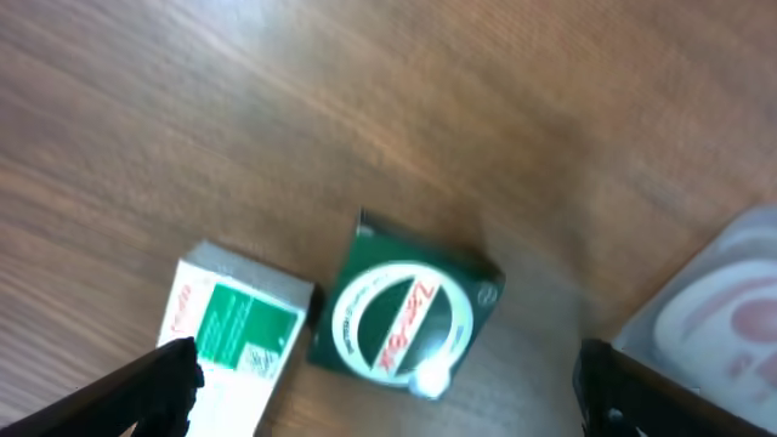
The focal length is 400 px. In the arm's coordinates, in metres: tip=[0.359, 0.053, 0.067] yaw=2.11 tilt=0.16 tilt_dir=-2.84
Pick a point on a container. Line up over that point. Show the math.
Container: at (716, 328)
Where the gripper would land: (381, 267)
Offset right in the image: about 0.129 m
Offset up in the image: about -0.022 m
Image right, in the arm's axes = (cos(yaw), sin(yaw)) = (cos(2.11), sin(2.11)) = (-0.513, 0.858)
Image up, in the arm's axes = (-sin(yaw), cos(yaw)) = (-0.858, -0.513)
Move = offset right * image right + offset up * image up = 0.129 * (-0.513, 0.858) + (-0.022) * (-0.858, -0.513) = (-0.047, 0.122) m
Target = tip + move = (0.359, 0.053) + (-0.047, 0.122) = (0.312, 0.175) m
Length of the move = sqrt((-0.047)^2 + 0.122^2) = 0.131 m
Lined up to begin with (within 0.02 m)? 0.131 >= 0.02, so no
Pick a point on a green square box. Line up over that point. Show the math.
Green square box: at (404, 318)
Where the gripper would land: (381, 267)
Offset right in the image: about 0.009 m
Offset up in the image: about -0.022 m
Image right, in the arm's axes = (cos(yaw), sin(yaw)) = (cos(2.11), sin(2.11)) = (-0.513, 0.858)
Image up, in the arm's axes = (-sin(yaw), cos(yaw)) = (-0.858, -0.513)
Move = offset right * image right + offset up * image up = 0.009 * (-0.513, 0.858) + (-0.022) * (-0.858, -0.513) = (0.014, 0.019) m
Target = tip + move = (0.359, 0.053) + (0.014, 0.019) = (0.373, 0.072) m
Length of the move = sqrt(0.014^2 + 0.019^2) = 0.024 m
Lined up to begin with (within 0.02 m)? 0.024 >= 0.02, so no
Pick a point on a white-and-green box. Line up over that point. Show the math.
White-and-green box: at (233, 328)
Where the gripper would land: (381, 267)
Offset right in the image: about -0.058 m
Offset up in the image: about -0.026 m
Image right, in the arm's axes = (cos(yaw), sin(yaw)) = (cos(2.11), sin(2.11)) = (-0.513, 0.858)
Image up, in the arm's axes = (-sin(yaw), cos(yaw)) = (-0.858, -0.513)
Move = offset right * image right + offset up * image up = -0.058 * (-0.513, 0.858) + (-0.026) * (-0.858, -0.513) = (0.052, -0.036) m
Target = tip + move = (0.359, 0.053) + (0.052, -0.036) = (0.411, 0.017) m
Length of the move = sqrt(0.052^2 + (-0.036)^2) = 0.063 m
Lined up to begin with (within 0.02 m)? 0.063 >= 0.02, so no
